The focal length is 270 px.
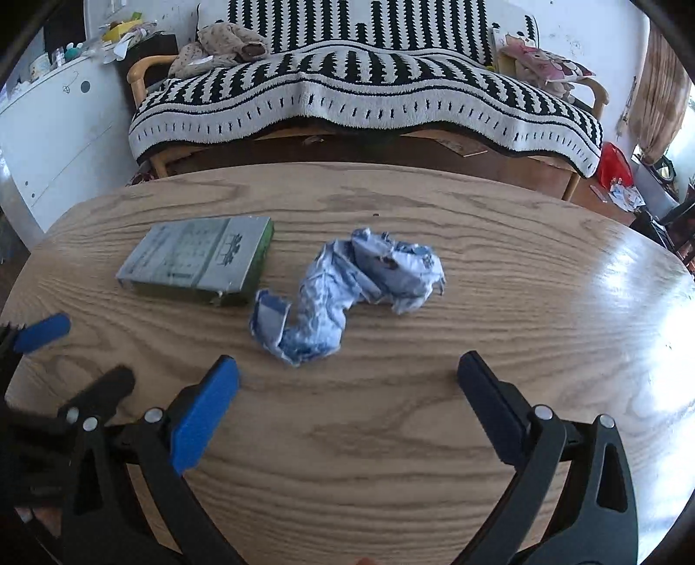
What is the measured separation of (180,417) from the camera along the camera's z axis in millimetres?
64

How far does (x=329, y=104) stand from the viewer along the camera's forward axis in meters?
0.563

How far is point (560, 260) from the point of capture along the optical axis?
15.4 centimetres

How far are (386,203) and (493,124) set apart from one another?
66.7 centimetres

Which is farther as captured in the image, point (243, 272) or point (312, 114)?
point (312, 114)

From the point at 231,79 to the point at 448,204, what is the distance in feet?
2.343

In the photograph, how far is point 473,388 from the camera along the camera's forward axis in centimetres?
9.3

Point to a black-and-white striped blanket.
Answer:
[361, 96]

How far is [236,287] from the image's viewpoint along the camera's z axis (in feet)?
0.405

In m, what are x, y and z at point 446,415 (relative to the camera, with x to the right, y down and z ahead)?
(0.043, 0.057, 0.102)

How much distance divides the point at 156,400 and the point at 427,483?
135 mm

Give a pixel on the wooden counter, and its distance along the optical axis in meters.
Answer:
(435, 435), 0.097 meters

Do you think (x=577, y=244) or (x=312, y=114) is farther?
(x=312, y=114)

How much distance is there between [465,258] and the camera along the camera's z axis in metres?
0.153

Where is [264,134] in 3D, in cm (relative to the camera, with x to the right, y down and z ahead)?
(-23.2, -41.5, 62.6)

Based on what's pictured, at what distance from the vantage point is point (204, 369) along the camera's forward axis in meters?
0.114

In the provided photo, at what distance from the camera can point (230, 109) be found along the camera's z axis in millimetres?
554

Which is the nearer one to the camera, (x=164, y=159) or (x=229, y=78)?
(x=229, y=78)

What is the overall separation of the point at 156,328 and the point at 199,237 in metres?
0.062
